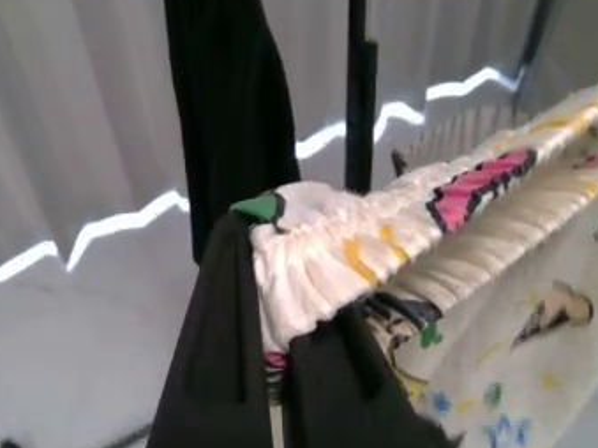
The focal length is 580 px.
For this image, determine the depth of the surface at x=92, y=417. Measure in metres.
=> Along the camera's viewing axis, the surface at x=92, y=417 is 1.17 meters out.
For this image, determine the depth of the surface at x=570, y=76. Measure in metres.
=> Along the camera's viewing axis, the surface at x=570, y=76 is 1.74 meters out.
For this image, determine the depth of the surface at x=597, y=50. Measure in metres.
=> Along the camera's viewing axis, the surface at x=597, y=50 is 1.66 meters out.
